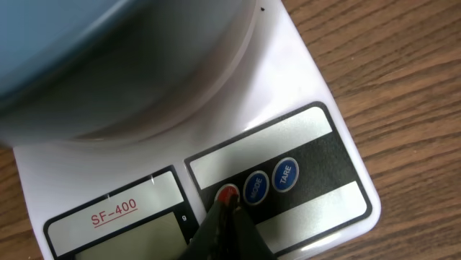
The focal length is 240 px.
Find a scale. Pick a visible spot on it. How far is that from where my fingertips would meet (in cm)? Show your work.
Where the fingertips would meet: pixel (228, 213), depth ≈ 9.5 cm
Scale: pixel (119, 195), depth ≈ 10.8 cm
Forward = object depth - fingertip depth = 10.8 - 9.5 = 1.3 cm
Right of the fingertips ≈ -5.1 cm
Down from the fingertips ≈ -0.4 cm
Distance = √(forward² + right² + down²) = √(1.3² + (-5.1)² + (-0.4)²) = 5.3 cm
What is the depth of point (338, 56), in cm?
13.0
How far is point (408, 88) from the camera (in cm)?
12.4
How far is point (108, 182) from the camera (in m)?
0.108
